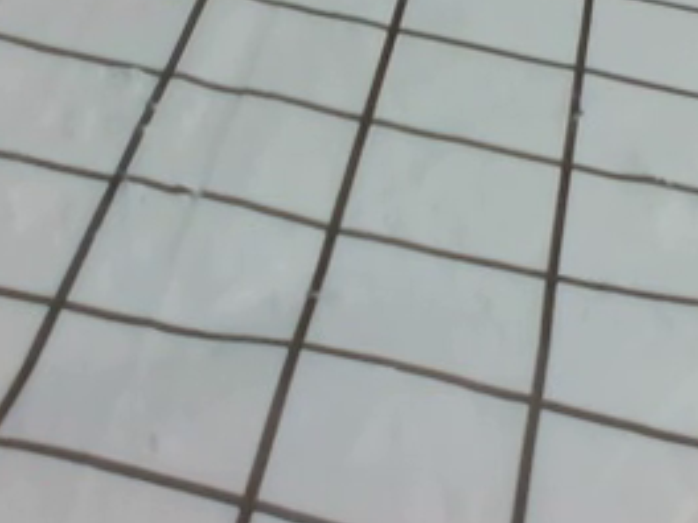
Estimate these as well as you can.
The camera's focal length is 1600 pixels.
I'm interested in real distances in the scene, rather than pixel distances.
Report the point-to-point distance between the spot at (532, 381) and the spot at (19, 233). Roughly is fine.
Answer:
11 centimetres.
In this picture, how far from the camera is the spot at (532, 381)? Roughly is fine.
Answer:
32 centimetres.
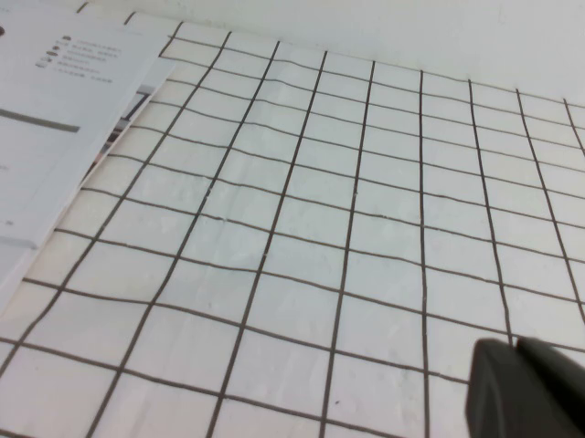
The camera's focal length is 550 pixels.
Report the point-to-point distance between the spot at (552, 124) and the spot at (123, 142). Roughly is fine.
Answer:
40 centimetres.
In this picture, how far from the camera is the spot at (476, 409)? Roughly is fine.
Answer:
11 centimetres.
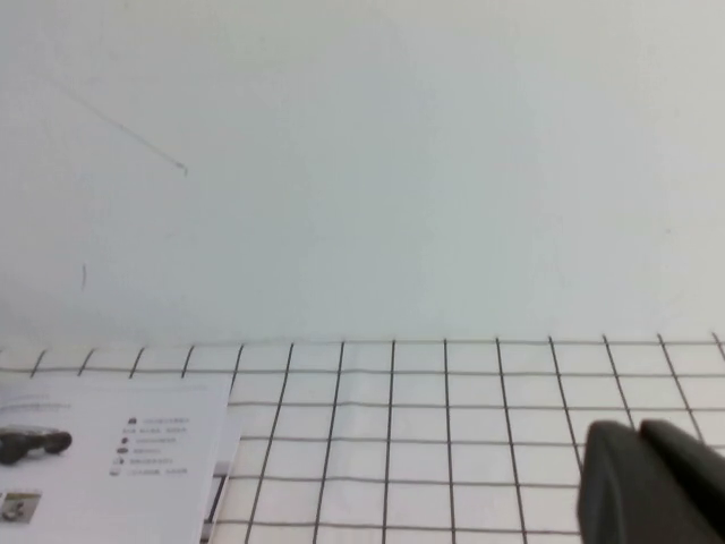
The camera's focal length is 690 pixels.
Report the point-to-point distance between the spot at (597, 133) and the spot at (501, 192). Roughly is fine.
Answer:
8 centimetres.
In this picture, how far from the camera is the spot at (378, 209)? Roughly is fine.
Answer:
57 centimetres.
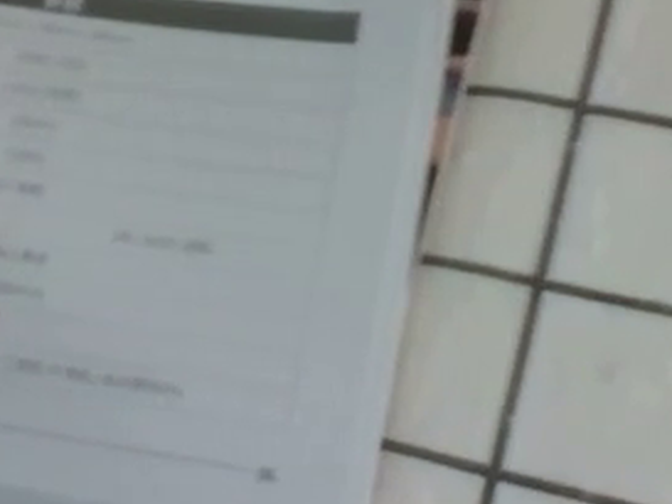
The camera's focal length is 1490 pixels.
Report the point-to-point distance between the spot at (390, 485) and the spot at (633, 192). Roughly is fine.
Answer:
8 centimetres.
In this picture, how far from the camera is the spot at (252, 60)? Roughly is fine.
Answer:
34 centimetres.
